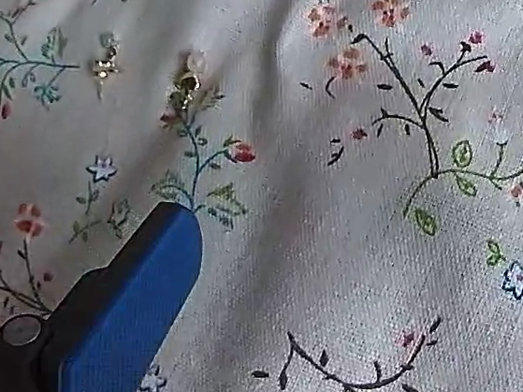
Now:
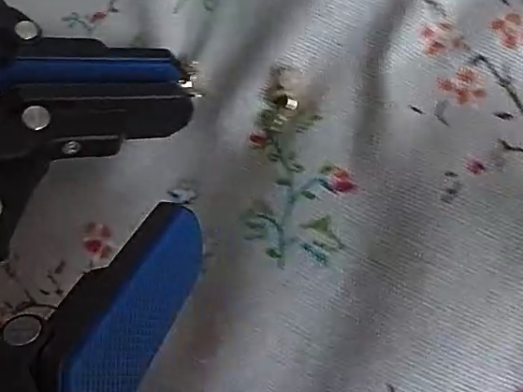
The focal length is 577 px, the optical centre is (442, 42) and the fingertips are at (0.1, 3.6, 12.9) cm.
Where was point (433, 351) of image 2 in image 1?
[327, 300]
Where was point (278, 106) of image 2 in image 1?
[185, 88]
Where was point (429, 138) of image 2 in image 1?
[318, 110]
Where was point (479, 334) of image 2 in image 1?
[366, 283]
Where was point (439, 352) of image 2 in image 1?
[332, 301]
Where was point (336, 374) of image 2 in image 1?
[243, 325]
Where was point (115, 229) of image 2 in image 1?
[44, 209]
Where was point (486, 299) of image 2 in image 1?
[371, 252]
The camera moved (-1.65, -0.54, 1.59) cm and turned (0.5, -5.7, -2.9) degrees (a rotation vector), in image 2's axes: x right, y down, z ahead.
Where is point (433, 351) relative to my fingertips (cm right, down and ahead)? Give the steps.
In image 1: (327, 300)
Lens distortion: too large to triangulate
Estimated depth: about 11.3 cm
Right of the camera: about -0.2 cm
Down from the camera: about 6.7 cm
Offset = (right, down, depth) - fingertips = (-0.2, 6.7, 11.3) - (0.1, 3.6, 12.9) = (-0.3, 3.1, -1.6) cm
Would closing now pinch that exact spot? no
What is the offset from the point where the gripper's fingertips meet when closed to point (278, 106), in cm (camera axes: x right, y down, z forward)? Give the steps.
In image 1: (185, 88)
Lens distortion: too large to triangulate
Estimated depth: about 14.8 cm
Right of the camera = (x - centre x) * depth / focal length = (278 - 442) * 14.8 / 577 = -4.2 cm
Down from the camera = (y - centre y) * depth / focal length = (106 - 42) * 14.8 / 577 = 1.6 cm
Offset = (right, down, depth) - fingertips = (-4.2, 1.6, 14.8) - (0.1, 3.6, 12.9) = (-4.3, -2.0, 1.9) cm
Would closing now pinch that exact spot? no
